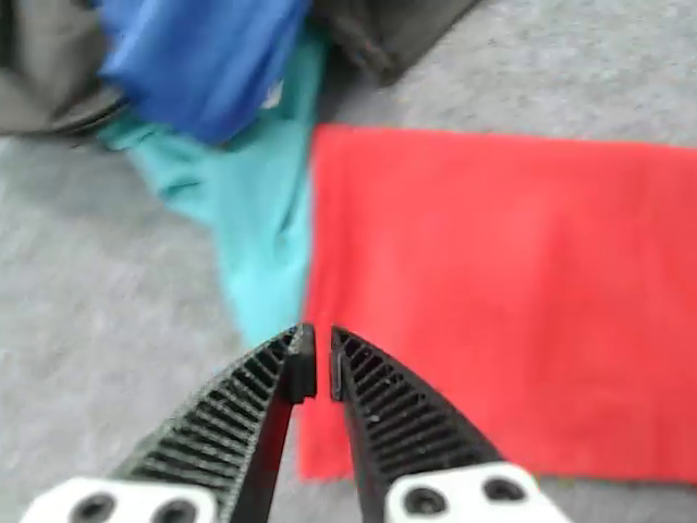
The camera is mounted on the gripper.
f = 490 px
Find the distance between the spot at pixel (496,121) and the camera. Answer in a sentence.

The camera depth at the spot at pixel (496,121) is 253 mm.

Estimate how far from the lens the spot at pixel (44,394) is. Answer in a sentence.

From where the picture was taken, the spot at pixel (44,394) is about 232 mm away.

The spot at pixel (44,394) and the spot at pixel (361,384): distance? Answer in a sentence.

Measured point to point, the spot at pixel (44,394) and the spot at pixel (361,384) are 194 mm apart.

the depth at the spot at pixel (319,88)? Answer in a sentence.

By my estimate, the spot at pixel (319,88) is 257 mm from the camera.

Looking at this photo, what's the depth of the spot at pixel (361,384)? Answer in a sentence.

The spot at pixel (361,384) lies at roughly 105 mm from the camera.

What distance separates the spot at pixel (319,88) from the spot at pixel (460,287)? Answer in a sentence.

As the crow flies, the spot at pixel (319,88) to the spot at pixel (460,287) is 124 mm.

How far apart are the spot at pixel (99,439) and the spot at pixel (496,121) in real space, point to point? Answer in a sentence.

In the real scene, the spot at pixel (99,439) and the spot at pixel (496,121) are separated by 245 mm, point to point.

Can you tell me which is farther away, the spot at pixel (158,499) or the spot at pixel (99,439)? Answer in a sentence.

Comparing the spot at pixel (99,439) and the spot at pixel (158,499), the more distant object is the spot at pixel (99,439).

